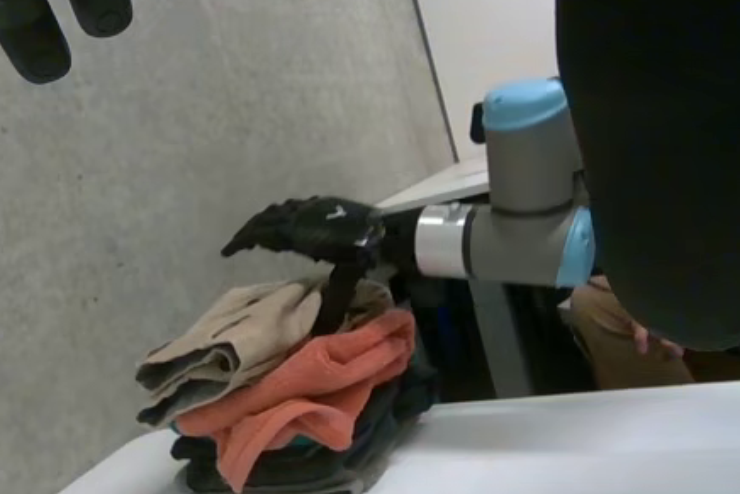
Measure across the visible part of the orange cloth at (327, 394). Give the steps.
Real span ≈ 20.9 cm
Endpoints: (219, 457), (413, 345)
Apparent span = sqrt((413 - 219)^2 + (457 - 345)^2) = 224 px
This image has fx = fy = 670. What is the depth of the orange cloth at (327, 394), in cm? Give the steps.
Distance = focal length * real span / apparent span = 670 * 20.9 / 224 = 62.5 cm
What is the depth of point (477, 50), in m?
2.548
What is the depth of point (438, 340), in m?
1.983
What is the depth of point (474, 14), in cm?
252.0
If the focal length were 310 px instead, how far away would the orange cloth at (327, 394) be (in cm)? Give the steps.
Distance = focal length * real span / apparent span = 310 * 20.9 / 224 = 28.9 cm
